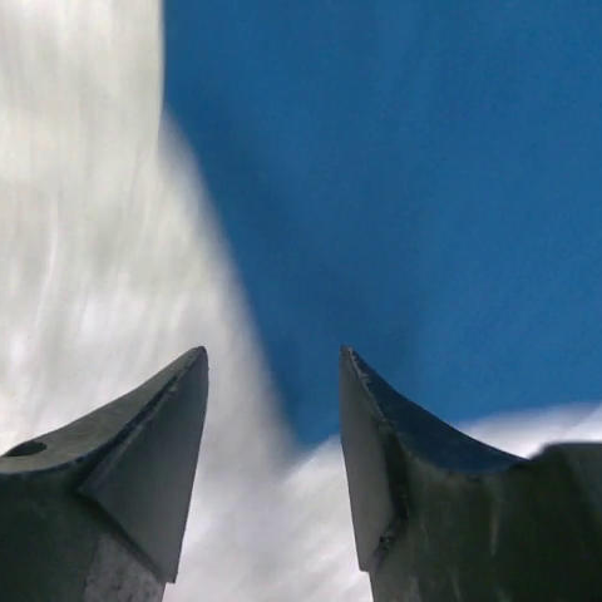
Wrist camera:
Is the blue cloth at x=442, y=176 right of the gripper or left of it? My answer: right.
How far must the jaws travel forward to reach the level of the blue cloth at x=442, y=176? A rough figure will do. About 8 cm along the axis.
